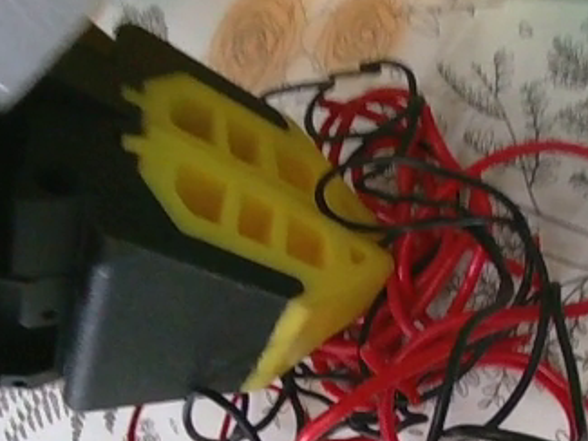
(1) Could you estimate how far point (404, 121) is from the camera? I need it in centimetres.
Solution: 16.9 cm
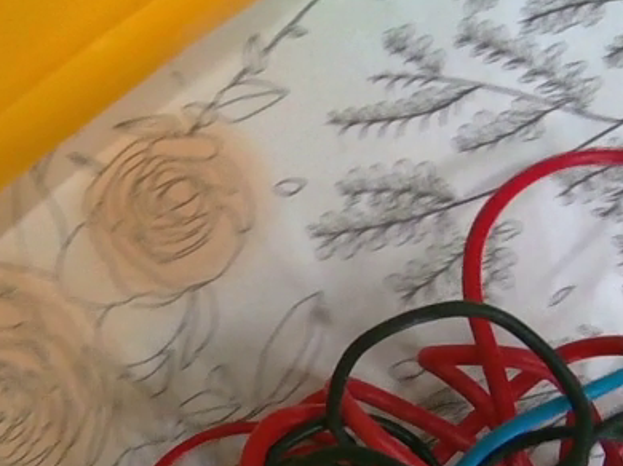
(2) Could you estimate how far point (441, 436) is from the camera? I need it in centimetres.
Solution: 9.9 cm
